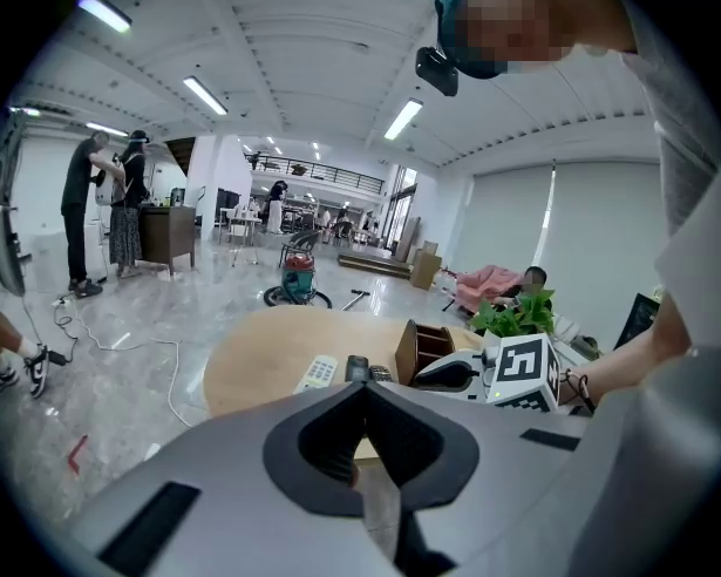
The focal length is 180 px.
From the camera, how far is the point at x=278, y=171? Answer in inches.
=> 171.3 inches
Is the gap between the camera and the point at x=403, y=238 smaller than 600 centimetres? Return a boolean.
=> True
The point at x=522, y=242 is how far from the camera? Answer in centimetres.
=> 197.3 centimetres
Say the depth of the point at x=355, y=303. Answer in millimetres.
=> 1986 millimetres
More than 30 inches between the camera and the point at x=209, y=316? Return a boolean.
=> True
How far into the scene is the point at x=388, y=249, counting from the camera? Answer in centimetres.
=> 509.9 centimetres
